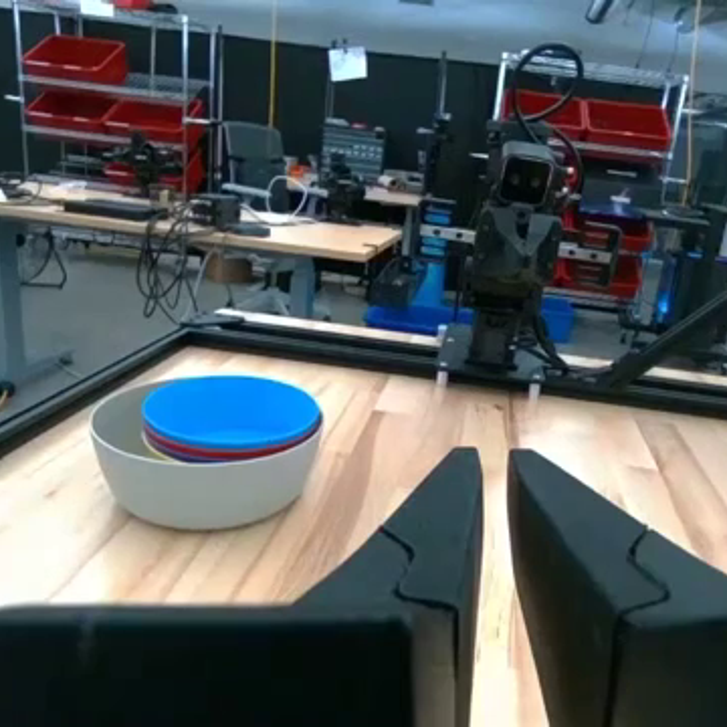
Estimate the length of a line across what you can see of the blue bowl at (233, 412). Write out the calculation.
Real span ≈ 12.1 cm
Edge pixels: (142, 412), (320, 412)
Span in the image = 320 - 142 = 178 px
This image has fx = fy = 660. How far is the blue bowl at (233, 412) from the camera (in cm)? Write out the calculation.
Distance from the camera = focal length × real span / span in the image = 660 × 12.1 / 178 = 44.9 cm
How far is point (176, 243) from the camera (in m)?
2.35
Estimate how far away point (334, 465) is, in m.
0.54
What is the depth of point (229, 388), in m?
0.51
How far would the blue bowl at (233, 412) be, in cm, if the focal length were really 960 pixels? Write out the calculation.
Distance from the camera = focal length × real span / span in the image = 960 × 12.1 / 178 = 65.3 cm
